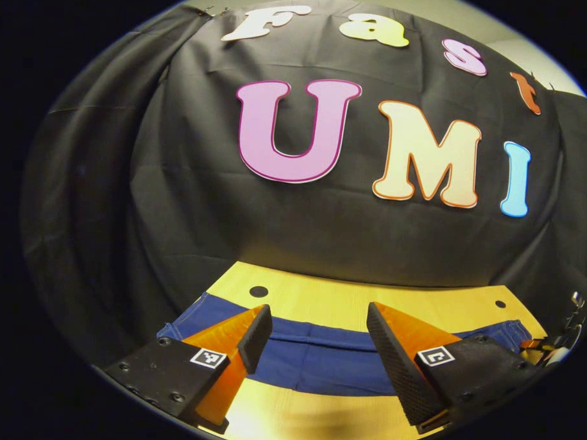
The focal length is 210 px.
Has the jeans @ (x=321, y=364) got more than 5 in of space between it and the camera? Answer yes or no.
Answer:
yes
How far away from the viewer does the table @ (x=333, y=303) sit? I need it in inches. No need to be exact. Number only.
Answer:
20
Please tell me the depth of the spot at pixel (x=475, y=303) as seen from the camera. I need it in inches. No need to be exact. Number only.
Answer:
16
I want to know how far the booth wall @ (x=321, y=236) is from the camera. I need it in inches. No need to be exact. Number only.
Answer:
22
